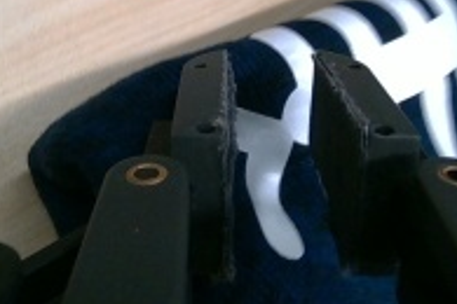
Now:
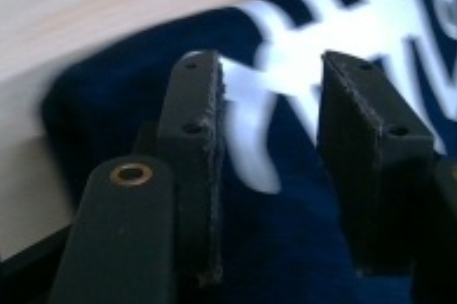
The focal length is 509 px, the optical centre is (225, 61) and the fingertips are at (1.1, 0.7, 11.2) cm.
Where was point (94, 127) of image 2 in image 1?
[93, 176]
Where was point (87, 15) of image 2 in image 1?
[94, 27]
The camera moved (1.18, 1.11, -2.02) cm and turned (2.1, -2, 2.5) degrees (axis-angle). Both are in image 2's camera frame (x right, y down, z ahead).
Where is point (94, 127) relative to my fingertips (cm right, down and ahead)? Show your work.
Match in image 1: (93, 176)
Lens distortion: small
With the camera's turn undone = (93, 176) rotated by (-2.1, 2, -2.5) degrees = (116, 200)
Shift in y = 200 − 127 = 73 px
Pixels from centre = 200 − 61 = 139 px
Depth = (focal length × move down − pixels from centre × move ahead) ÷ shift = (509 × 1.11 − 139 × (-2.02)) ÷ 73 = (564.99 − (-280.78)) ÷ 73 = 845.77 ÷ 73 = 11.6 cm
Right of the camera = (x − centre x) × depth ÷ focal length = (94 − 225) × 11.6 ÷ 509 = -3.0 cm
Down from the camera = (y − centre y) × depth ÷ focal length = (127 − 61) × 11.6 ÷ 509 = 1.5 cm
From the fingertips = (right, down, depth) − fingertips = (-3.0, 1.5, 11.6) − (1.1, 0.7, 11.2) = (-4.1, 0.8, 0.4) cm
Between the fingers? maybe
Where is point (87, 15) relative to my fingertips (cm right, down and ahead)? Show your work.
Match in image 1: (94, 27)
Lens distortion: small
With the camera's turn undone = (94, 27) rotated by (-2.1, 2, -2.5) degrees = (112, 51)
Shift in y = 51 − 15 = 36 px
Pixels from centre = 51 − 61 = -10 px
Depth = (focal length × move down − pixels from centre × move ahead) ÷ shift = (509 × 1.11 − (-10) × (-2.02)) ÷ 36 = (564.99 − 20.2) ÷ 36 = 544.79 ÷ 36 = 15.1 cm
Right of the camera = (x − centre x) × depth ÷ focal length = (87 − 225) × 15.1 ÷ 509 = -4.1 cm
Down from the camera = (y − centre y) × depth ÷ focal length = (15 − 61) × 15.1 ÷ 509 = -1.4 cm
From the fingertips = (right, down, depth) − fingertips = (-4.1, -1.4, 15.1) − (1.1, 0.7, 11.2) = (-5.2, -2.1, 3.9) cm
Between the fingers? no
